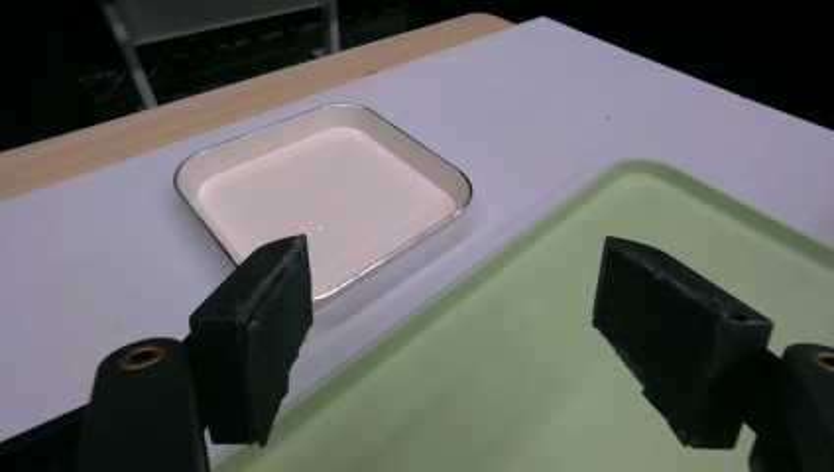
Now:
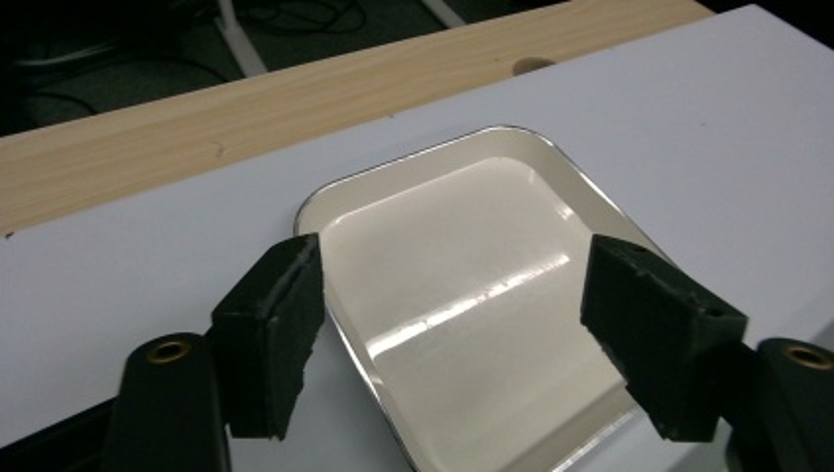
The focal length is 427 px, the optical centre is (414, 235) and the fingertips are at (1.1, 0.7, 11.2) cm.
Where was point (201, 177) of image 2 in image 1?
[106, 171]
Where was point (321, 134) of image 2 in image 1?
[202, 134]
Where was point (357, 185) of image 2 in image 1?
[221, 152]
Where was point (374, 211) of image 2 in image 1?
[239, 173]
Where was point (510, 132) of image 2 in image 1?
[344, 108]
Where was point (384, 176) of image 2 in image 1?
[244, 144]
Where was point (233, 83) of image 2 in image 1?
[135, 114]
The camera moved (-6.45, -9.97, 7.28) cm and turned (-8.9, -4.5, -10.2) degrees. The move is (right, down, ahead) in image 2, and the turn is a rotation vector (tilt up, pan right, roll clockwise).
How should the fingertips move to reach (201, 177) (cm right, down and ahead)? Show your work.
In image 1: (106, 171)
Lens distortion: small
With the camera's turn undone = (106, 171) rotated by (8.9, 4.5, 10.2) degrees = (164, 55)
Shift in y = 55 - 177 = -122 px
Pixels from centre = 55 - 235 = -180 px
Depth = (focal length * move down - pixels from centre * move ahead) / shift = (427 * (-9.97) - (-180) * 7.28) / (-122) = (-4257.19 - (-1310.4)) / (-122) = -2946.79 / (-122) = 24.2 cm
Right of the camera = (x - centre x) * depth / focal length = (201 - 414) * 24.2 / 427 = -12.1 cm
Down from the camera = (y - centre y) * depth / focal length = (177 - 235) * 24.2 / 427 = -3.3 cm
From the fingertips = (right, down, depth) - fingertips = (-12.1, -3.3, 24.2) - (1.1, 0.7, 11.2) = (-13.2, -4.0, 13.0) cm
Between the fingers? no
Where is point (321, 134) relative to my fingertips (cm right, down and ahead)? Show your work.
In image 1: (202, 134)
Lens distortion: small
With the camera's turn undone = (202, 134) rotated by (8.9, 4.5, 10.2) degrees = (259, 31)
Shift in y = 31 - 134 = -103 px
Pixels from centre = 31 - 235 = -204 px
Depth = (focal length * move down - pixels from centre * move ahead) / shift = (427 * (-9.97) - (-204) * 7.28) / (-103) = (-4257.19 - (-1485.12)) / (-103) = -2772.07 / (-103) = 26.9 cm
Right of the camera = (x - centre x) * depth / focal length = (321 - 414) * 26.9 / 427 = -5.9 cm
Down from the camera = (y - centre y) * depth / focal length = (134 - 235) * 26.9 / 427 = -6.4 cm
From the fingertips = (right, down, depth) - fingertips = (-5.9, -6.4, 26.9) - (1.1, 0.7, 11.2) = (-7.0, -7.1, 15.7) cm
Between the fingers? no
